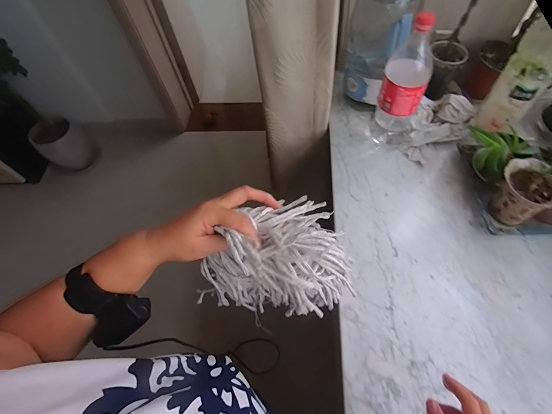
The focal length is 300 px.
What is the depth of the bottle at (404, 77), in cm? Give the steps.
Edges: (431, 12), (380, 142)
True size: about 29.0 cm
Size in pixels = sqrt((431 - 380)^2 + (142 - 12)^2) = 140 px
Depth = focal length * true size / size in pixels = 300 * 29.0 / 140 = 62.1 cm
